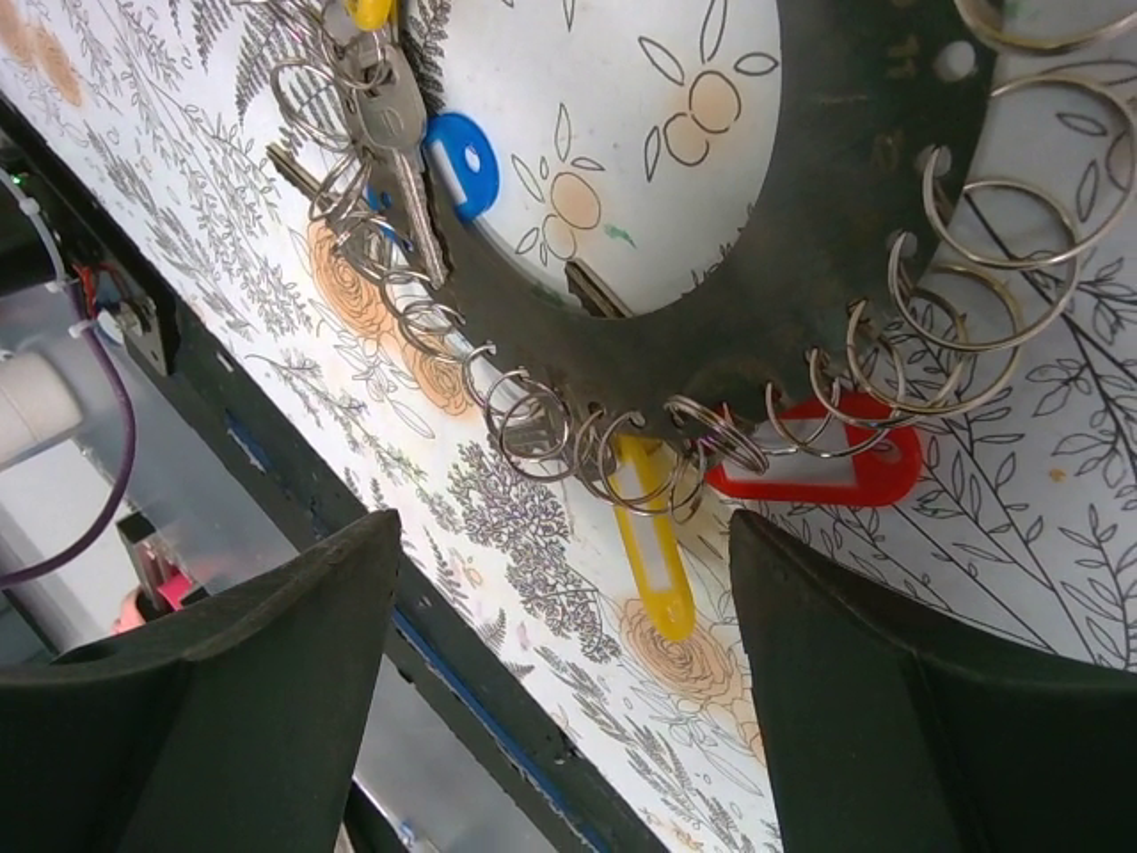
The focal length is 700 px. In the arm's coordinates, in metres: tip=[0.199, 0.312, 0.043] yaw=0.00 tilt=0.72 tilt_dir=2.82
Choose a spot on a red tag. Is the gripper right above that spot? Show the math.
Red tag: pixel (885, 471)
Going straight down, the gripper lands at: (626, 469)
Offset right in the picture ~ 0.052 m
Offset up in the picture ~ 0.027 m
Picture right, in the arm's axes = (cos(yaw), sin(yaw)) = (cos(0.00), sin(0.00)) = (1.000, 0.000)
Picture up, in the arm's axes = (-sin(yaw), cos(yaw)) = (0.000, 1.000)
Move = offset right * picture right + offset up * picture up = 0.052 * (1.000, 0.000) + 0.027 * (0.000, 1.000) = (0.052, 0.027) m
Goal = tip + move = (0.199, 0.312) + (0.052, 0.027) = (0.251, 0.339) m
Distance to move = sqrt(0.052**2 + 0.027**2) = 0.059 m
Lined up (within 0.02 m)? 0.059 >= 0.02, so no
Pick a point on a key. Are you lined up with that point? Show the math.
Key: pixel (393, 111)
Going straight down, the gripper lands at: (626, 469)
Offset right in the picture ~ -0.065 m
Offset up in the picture ~ 0.069 m
Picture right, in the arm's axes = (cos(yaw), sin(yaw)) = (cos(0.00), sin(0.00)) = (1.000, 0.000)
Picture up, in the arm's axes = (-sin(yaw), cos(yaw)) = (0.000, 1.000)
Move = offset right * picture right + offset up * picture up = -0.065 * (1.000, 0.000) + 0.069 * (0.000, 1.000) = (-0.065, 0.069) m
Goal = tip + move = (0.199, 0.312) + (-0.065, 0.069) = (0.134, 0.381) m
Distance to move = sqrt((-0.065)**2 + 0.069**2) = 0.095 m
Lined up (within 0.02 m)? 0.095 >= 0.02, so no
